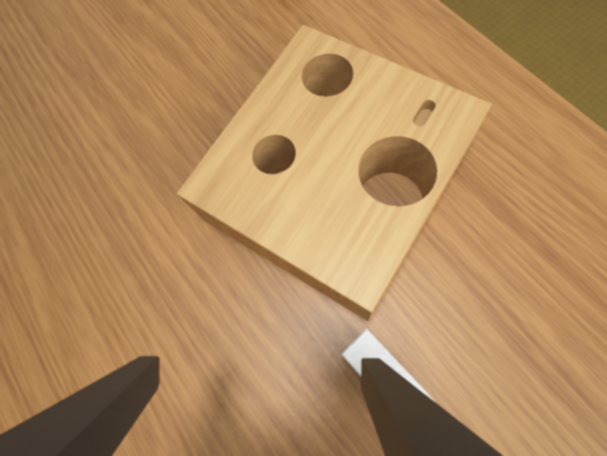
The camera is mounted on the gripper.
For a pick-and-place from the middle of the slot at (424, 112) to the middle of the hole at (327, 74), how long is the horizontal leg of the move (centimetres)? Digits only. 7
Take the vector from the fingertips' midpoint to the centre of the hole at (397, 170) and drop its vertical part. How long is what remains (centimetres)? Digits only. 13
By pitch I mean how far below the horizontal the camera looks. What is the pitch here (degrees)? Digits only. 71
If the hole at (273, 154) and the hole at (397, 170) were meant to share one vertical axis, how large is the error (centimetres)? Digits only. 8
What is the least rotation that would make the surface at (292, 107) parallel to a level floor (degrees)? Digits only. 0
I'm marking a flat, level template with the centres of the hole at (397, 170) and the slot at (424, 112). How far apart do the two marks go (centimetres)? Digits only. 4
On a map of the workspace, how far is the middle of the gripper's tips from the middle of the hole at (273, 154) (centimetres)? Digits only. 13
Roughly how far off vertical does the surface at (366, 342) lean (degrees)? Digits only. 90
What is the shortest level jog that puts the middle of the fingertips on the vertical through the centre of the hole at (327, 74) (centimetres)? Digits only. 18
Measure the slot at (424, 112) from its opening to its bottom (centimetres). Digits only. 1
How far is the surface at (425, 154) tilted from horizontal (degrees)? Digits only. 89
